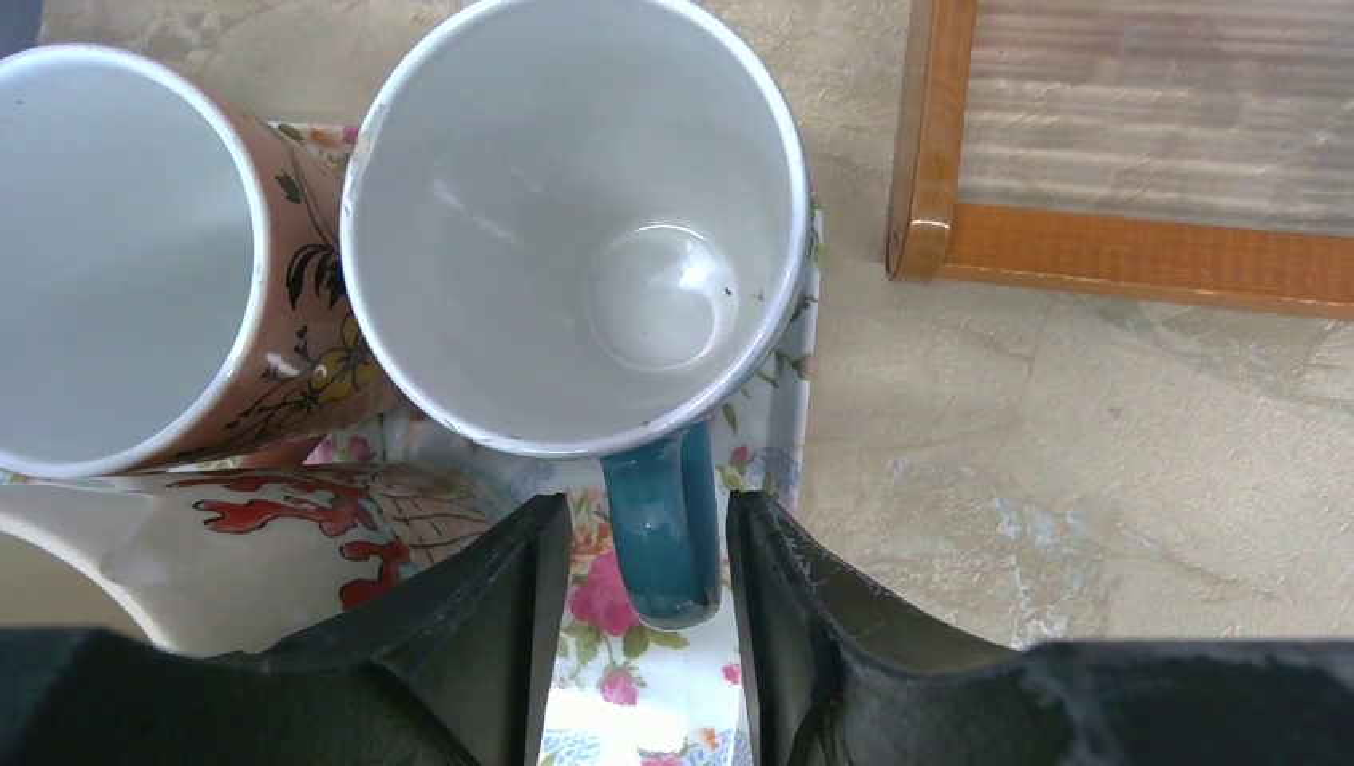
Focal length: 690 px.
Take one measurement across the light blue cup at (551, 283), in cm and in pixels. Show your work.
Real size ≈ 7.8 cm
Edge pixels: (340, 230), (776, 341)
Size in pixels = √((776 − 340)² + (341 − 230)²) = 450 px
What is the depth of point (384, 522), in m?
0.156
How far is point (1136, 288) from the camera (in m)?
0.179
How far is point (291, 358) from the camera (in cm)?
13.4
